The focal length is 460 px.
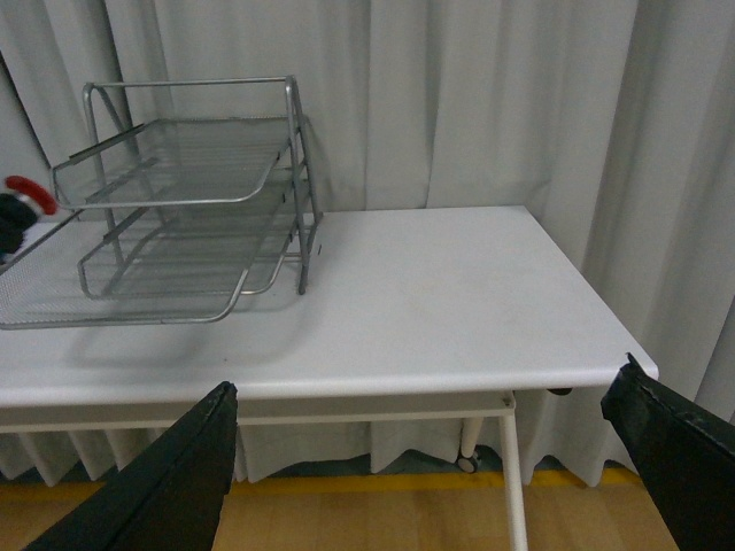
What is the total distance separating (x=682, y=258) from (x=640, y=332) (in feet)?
0.51

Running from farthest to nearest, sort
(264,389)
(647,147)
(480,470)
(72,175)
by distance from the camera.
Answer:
(480,470)
(647,147)
(72,175)
(264,389)

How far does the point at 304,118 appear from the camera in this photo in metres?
0.74

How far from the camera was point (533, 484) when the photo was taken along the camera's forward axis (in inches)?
45.56

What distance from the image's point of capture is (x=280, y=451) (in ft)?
3.67

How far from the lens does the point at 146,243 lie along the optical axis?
2.401 ft

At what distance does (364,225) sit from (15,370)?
20.34 inches

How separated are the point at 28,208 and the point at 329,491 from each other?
0.97 metres

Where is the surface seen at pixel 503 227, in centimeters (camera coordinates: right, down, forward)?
(22.9, -9.0, 77.2)

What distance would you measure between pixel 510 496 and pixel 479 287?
313 millimetres

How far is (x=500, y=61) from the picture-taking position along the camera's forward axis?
2.303 ft

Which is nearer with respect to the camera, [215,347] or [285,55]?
[215,347]

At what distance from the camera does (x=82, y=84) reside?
67.8 cm

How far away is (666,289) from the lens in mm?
861

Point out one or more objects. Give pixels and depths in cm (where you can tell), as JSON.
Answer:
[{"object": "red cap", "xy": [31, 192]}, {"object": "rack", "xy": [184, 172], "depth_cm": 66.4}]

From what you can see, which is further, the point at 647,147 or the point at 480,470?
the point at 480,470

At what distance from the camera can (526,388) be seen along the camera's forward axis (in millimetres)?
489

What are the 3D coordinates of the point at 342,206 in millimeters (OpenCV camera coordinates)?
(-46, -137, 838)
